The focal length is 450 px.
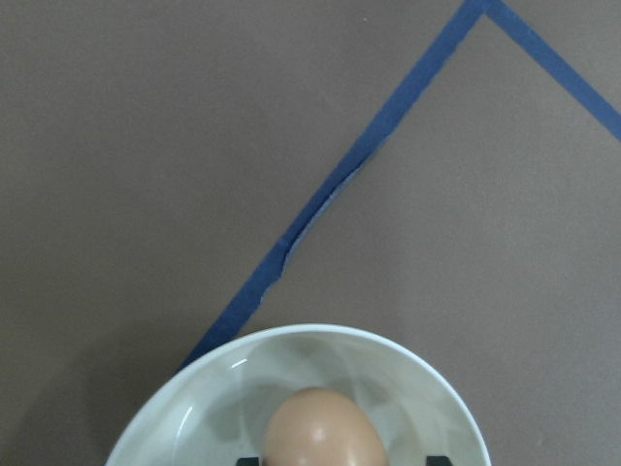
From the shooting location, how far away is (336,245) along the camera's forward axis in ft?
0.607

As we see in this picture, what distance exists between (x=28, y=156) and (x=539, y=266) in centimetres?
21.2

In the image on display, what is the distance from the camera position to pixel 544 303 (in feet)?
0.662

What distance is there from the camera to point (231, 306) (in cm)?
17.7

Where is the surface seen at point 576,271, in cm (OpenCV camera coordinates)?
(12.1, 1.6, 20.5)

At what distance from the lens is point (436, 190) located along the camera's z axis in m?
0.193

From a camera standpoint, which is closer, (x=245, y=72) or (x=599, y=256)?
(x=245, y=72)

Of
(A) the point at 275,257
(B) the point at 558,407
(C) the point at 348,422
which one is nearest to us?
(C) the point at 348,422

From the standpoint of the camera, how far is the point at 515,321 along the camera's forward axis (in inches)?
7.84

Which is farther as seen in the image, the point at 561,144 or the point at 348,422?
the point at 561,144

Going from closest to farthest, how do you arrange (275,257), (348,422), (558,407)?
1. (348,422)
2. (275,257)
3. (558,407)

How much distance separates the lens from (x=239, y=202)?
0.179 metres

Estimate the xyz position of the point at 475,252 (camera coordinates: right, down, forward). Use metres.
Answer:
(0.072, 0.007, 0.196)

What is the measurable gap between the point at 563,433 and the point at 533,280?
7.1 centimetres

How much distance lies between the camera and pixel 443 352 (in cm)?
19.3

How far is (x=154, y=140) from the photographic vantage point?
6.79 inches

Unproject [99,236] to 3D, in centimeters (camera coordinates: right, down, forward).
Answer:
(-8.0, 0.0, 17.0)

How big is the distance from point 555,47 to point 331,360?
6.74 inches

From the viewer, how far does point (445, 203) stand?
194 millimetres

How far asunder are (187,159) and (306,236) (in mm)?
55

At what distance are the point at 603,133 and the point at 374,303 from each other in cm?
13.4

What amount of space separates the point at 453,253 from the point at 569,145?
0.075 meters

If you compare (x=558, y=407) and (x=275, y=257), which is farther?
(x=558, y=407)
